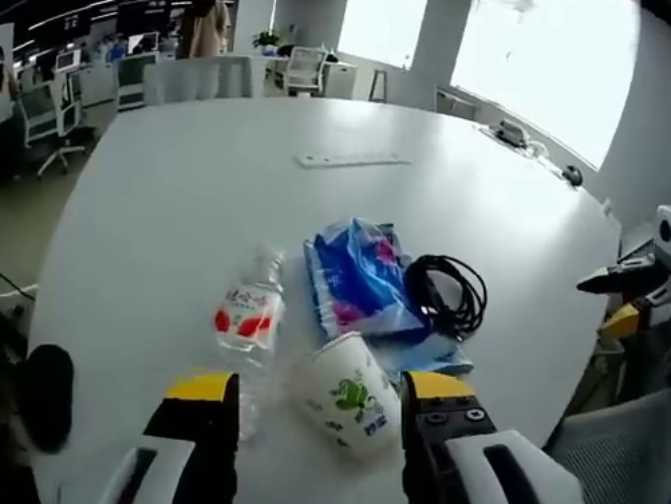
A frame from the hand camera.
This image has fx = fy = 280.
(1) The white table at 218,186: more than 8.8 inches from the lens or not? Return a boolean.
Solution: True
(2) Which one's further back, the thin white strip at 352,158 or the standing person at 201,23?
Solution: The standing person.
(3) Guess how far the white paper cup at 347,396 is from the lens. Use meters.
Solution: About 0.167 meters.
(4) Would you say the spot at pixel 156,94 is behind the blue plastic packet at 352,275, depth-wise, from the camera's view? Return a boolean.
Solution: True
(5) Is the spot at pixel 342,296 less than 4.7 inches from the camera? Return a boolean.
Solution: False
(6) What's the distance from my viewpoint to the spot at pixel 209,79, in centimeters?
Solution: About 85.3 centimeters.
